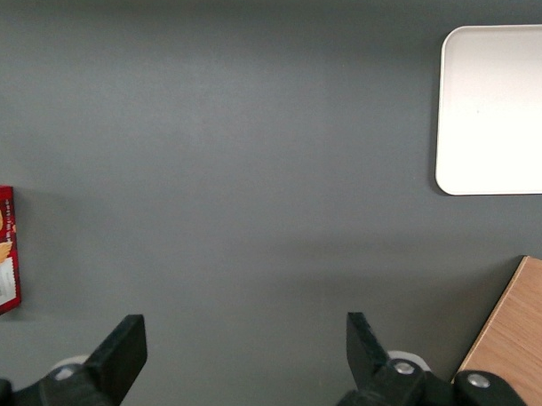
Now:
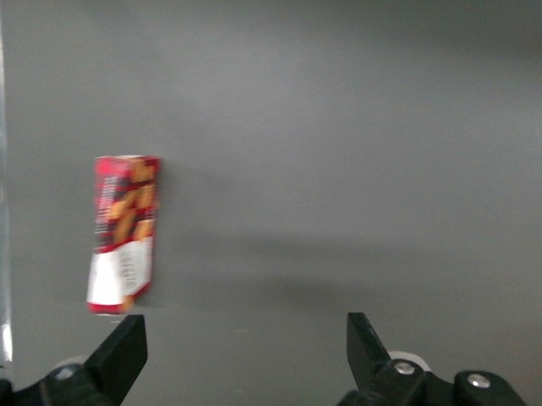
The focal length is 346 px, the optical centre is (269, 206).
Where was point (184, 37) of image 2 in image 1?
[17, 78]
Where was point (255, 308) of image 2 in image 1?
[116, 315]
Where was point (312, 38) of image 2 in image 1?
[130, 68]
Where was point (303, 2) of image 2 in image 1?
[117, 37]
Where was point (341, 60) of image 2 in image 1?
[159, 85]
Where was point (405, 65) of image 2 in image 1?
[216, 83]
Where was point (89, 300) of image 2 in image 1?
out of view
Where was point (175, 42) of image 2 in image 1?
[10, 83]
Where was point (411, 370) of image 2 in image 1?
on the gripper
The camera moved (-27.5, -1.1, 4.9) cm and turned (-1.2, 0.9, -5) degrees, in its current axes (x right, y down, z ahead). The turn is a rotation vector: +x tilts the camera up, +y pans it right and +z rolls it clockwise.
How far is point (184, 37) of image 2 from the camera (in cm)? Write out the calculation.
Match in image 1: (17, 78)
Lens distortion: small
Without the rotation = (17, 78) rotated by (1.2, -0.9, 5) degrees = (19, 46)
Disparity in x = 19 - 184 = -165 px
Pixels from centre = 19 - 269 = -250 px
Depth = (focal length × move right - pixels from centre × move ahead) / disparity = (346 × (-27.5) - (-250) × 4.9) / (-165) = (-9515 - (-1225)) / (-165) = -8290 / (-165) = 50.2 cm
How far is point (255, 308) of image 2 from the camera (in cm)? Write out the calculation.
Match in image 1: (116, 315)
Lens distortion: small
Without the rotation = (116, 315) rotated by (1.2, -0.9, 5) degrees = (102, 294)
Disparity in x = 102 - 255 = -153 px
Pixels from centre = 102 - 269 = -167 px
Depth = (focal length × move right - pixels from centre × move ahead) / disparity = (346 × (-27.5) - (-167) × 4.9) / (-153) = (-9515 - (-818.3)) / (-153) = -8696.7 / (-153) = 56.8 cm
